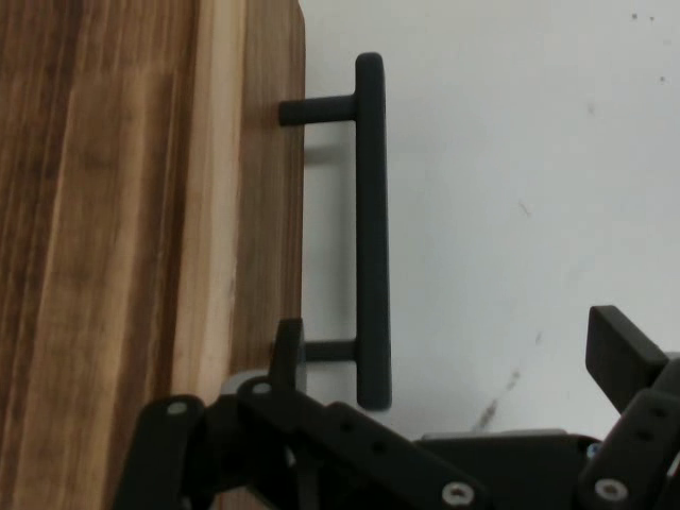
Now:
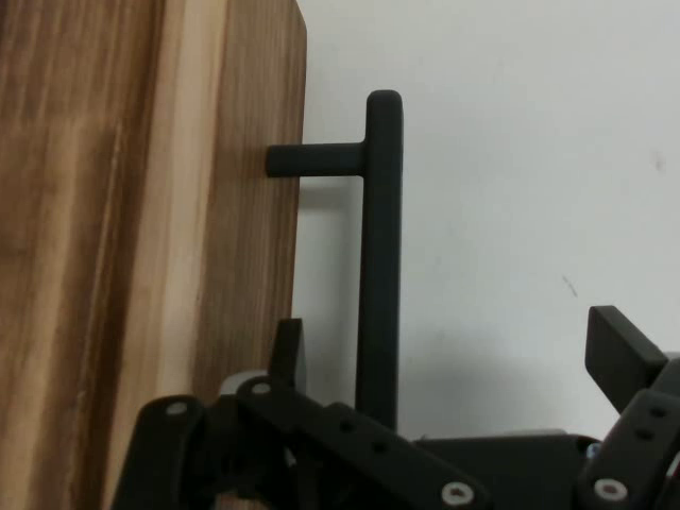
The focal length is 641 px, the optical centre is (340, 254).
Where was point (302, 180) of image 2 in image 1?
[304, 139]
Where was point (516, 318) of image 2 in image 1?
[480, 235]
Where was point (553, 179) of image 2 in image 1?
[505, 128]
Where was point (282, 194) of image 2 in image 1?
[290, 145]
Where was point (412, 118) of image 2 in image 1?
[392, 87]
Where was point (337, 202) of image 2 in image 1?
[333, 157]
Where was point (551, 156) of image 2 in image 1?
[504, 111]
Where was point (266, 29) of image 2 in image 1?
[275, 12]
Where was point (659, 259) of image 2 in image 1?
[589, 184]
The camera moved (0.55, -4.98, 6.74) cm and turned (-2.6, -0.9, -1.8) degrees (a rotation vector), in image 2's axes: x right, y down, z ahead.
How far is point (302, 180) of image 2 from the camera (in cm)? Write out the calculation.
Same point in image 1: (304, 139)
Lens distortion: small
Without the rotation = (304, 139) rotated by (2.6, 0.9, 1.8) degrees = (318, 108)
Shift in y = 108 - 180 = -72 px
Pixels from centre = 108 - 254 = -146 px
Depth = (focal length × move down - pixels from centre × move ahead) / shift = (641 × (-4.98) - (-146) × 6.74) / (-72) = (-3192.18 - (-984.04)) / (-72) = -2208.14 / (-72) = 30.7 cm
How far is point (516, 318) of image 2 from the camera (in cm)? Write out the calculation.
Same point in image 1: (480, 235)
Lens distortion: small
Without the rotation = (480, 235) rotated by (2.6, 0.9, 1.8) degrees = (492, 210)
Shift in y = 210 - 318 = -108 px
Pixels from centre = 210 - 254 = -44 px
Depth = (focal length × move down - pixels from centre × move ahead) / shift = (641 × (-4.98) - (-44) × 6.74) / (-108) = (-3192.18 - (-296.56)) / (-108) = -2895.62 / (-108) = 26.8 cm
